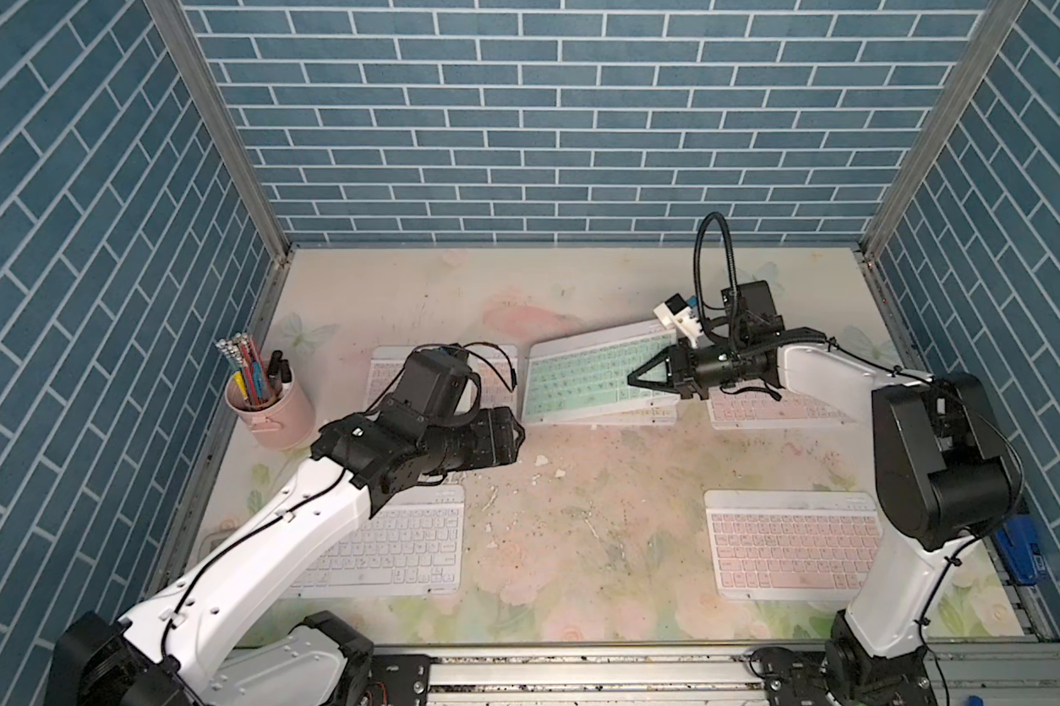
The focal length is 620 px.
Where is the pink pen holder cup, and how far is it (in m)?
(286, 423), 0.908 m
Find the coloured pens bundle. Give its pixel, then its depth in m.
(259, 385), 0.884 m
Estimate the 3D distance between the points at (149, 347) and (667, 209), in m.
0.893
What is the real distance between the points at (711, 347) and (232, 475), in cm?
72.9
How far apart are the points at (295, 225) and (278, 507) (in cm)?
86.1
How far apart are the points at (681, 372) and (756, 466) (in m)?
0.251
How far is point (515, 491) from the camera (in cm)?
91.7
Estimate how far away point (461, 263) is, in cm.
121.5
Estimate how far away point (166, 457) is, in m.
0.906
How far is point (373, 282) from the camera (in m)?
1.181
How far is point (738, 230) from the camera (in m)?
1.252
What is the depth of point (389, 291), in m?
1.159
